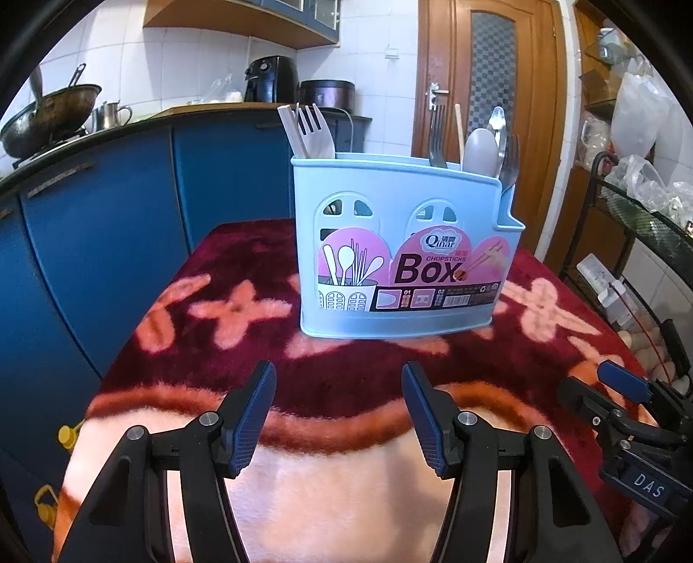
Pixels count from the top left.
Does the point at [507, 287] or the point at [517, 416] sit farther from the camera?
1. the point at [507, 287] 2. the point at [517, 416]
1. the point at [507, 287]
Relative to the camera, is the point at [397, 111] farther off than the point at [283, 447]?
1. No 2. Yes
2. Yes
The point at [299, 524] and the point at [455, 96]: which of them is farther from the lens?
1. the point at [299, 524] 2. the point at [455, 96]
2. the point at [455, 96]
At what distance from the camera does the point at [203, 223] appear?
1. 104.1 centimeters 2. 172.3 centimeters 3. 62.9 centimeters
3. 62.9 centimeters
What's the straight distance from the point at [507, 287] over to the point at [517, 416]?
1. 38.1 centimeters 2. 20.0 centimeters
2. 20.0 centimeters
What is the true 3D distance from the point at [455, 96] to the point at [397, 111]?
1. 102.8 centimeters 2. 60.6 centimeters 3. 35.8 centimeters
3. 35.8 centimeters
